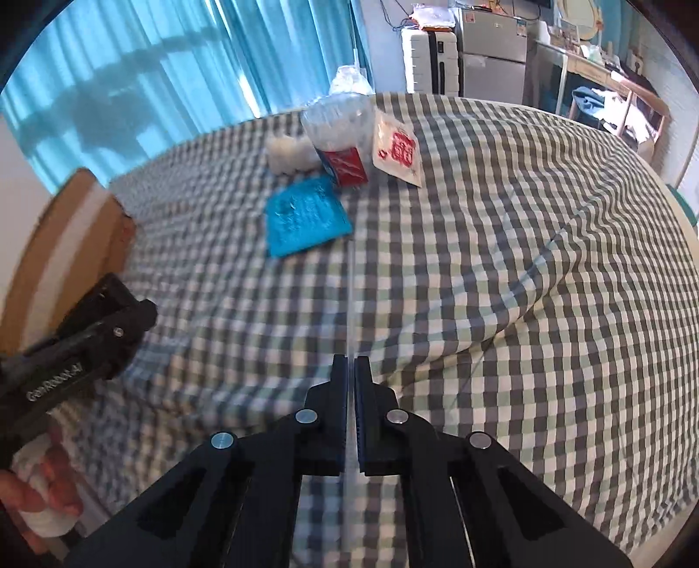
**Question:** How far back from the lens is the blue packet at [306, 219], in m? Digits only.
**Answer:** 0.231

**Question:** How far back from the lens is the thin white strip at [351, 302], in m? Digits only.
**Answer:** 0.195

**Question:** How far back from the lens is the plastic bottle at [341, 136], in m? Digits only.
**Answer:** 0.195

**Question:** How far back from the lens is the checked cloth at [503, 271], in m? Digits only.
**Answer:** 0.184

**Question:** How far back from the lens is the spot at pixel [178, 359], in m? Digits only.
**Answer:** 0.198

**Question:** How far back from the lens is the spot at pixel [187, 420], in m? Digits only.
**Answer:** 0.172

